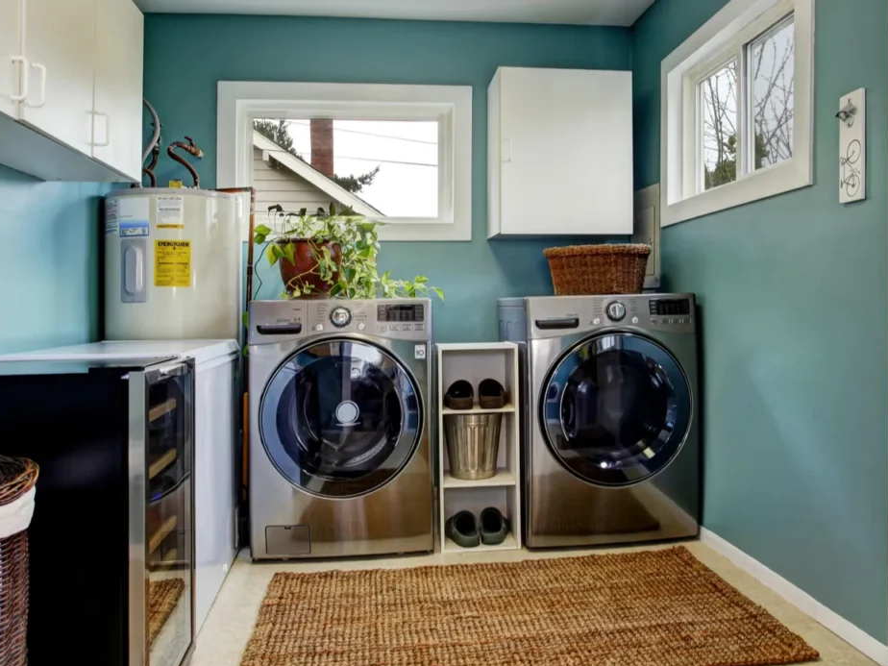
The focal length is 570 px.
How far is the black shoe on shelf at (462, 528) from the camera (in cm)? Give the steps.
Edges: (463, 510), (463, 547)
Real span ≈ 15.1 cm
Apparent span = 547 - 510 = 37 px
Depth = focal length · real span / apparent span = 570 · 15.1 / 37 = 232.6 cm
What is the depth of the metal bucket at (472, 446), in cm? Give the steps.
Edges: (472, 413), (472, 480)
Real span ≈ 26.7 cm
Apparent span = 480 - 413 = 67 px
Depth = focal length · real span / apparent span = 570 · 26.7 / 67 = 227.1 cm
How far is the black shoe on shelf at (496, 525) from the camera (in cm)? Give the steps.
Edges: (493, 506), (493, 545)
Real span ≈ 15.3 cm
Apparent span = 545 - 506 = 39 px
Depth = focal length · real span / apparent span = 570 · 15.3 / 39 = 223.6 cm
